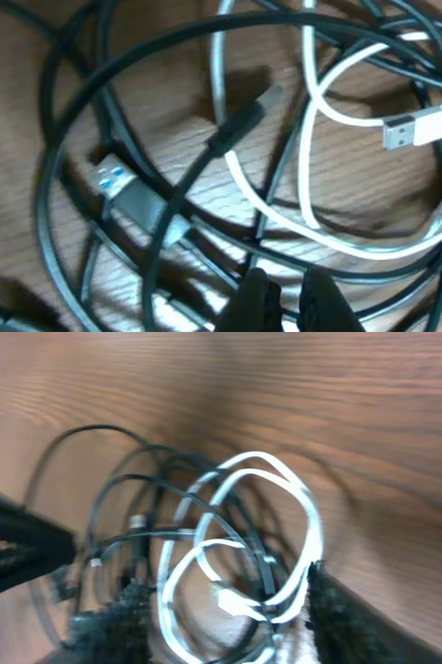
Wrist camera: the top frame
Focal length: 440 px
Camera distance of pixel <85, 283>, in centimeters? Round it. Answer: Approximately 18 centimeters.
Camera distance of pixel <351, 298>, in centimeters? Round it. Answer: Approximately 20 centimeters.
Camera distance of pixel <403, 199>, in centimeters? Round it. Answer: Approximately 19 centimeters.
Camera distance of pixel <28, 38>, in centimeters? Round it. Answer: Approximately 16 centimeters.
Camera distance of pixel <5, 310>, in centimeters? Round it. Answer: Approximately 17 centimeters.
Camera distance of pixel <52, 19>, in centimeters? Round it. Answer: Approximately 16 centimeters.
